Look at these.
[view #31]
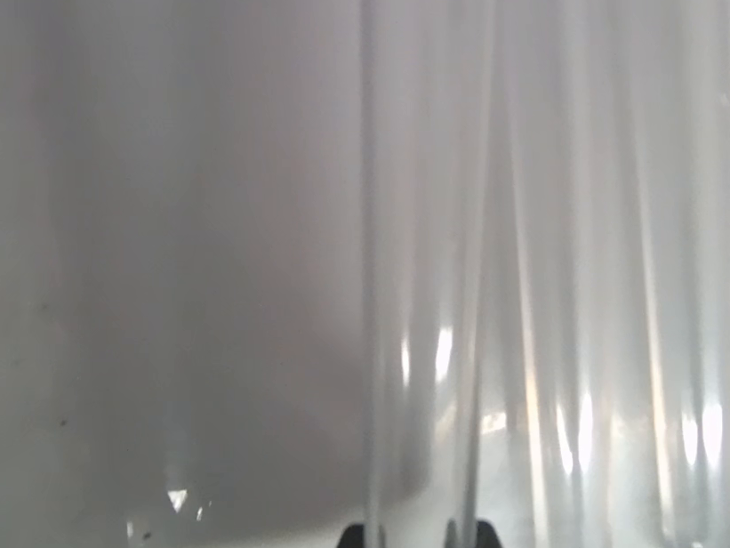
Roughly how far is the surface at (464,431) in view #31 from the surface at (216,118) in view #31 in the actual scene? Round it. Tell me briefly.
Just about 6cm.

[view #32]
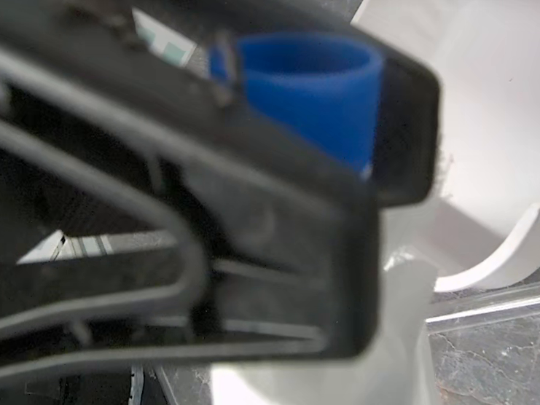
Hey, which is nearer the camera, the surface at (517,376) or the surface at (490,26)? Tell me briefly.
The surface at (517,376), by the look of it.

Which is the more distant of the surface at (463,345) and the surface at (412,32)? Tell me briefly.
The surface at (412,32) is the more distant one.

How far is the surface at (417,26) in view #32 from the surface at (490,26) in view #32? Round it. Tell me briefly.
It's about 5cm.

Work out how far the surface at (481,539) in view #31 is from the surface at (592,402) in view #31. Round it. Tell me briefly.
Looks like 3cm.

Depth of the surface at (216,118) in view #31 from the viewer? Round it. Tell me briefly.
Roughly 9cm.

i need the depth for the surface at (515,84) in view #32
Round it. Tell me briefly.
Somewhere near 29cm.

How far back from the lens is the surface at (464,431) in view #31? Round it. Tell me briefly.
Around 11cm.

